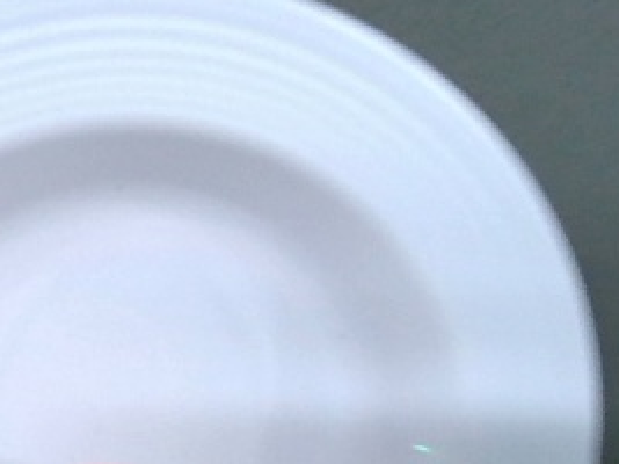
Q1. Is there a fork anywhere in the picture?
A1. No, there is no fork in the picture.

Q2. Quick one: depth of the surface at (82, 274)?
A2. 21.3 cm or so.

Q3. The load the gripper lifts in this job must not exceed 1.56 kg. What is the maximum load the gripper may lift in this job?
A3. The gripper may lift at most 1.56 kg.

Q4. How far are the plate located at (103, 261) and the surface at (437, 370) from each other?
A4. Best guess: 8.5 cm.

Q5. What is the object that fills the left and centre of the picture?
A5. It is a round white plate, only partly in view.

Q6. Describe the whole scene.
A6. A close view shows part of a white plate with fine ridges around its rim and a sunken middle. It is against a plain dark grey-green background, and a tiny greenish speck or glint shows near the bottom. The picture is a little blurry, and no food can be seen.

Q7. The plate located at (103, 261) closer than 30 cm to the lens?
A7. Yes.

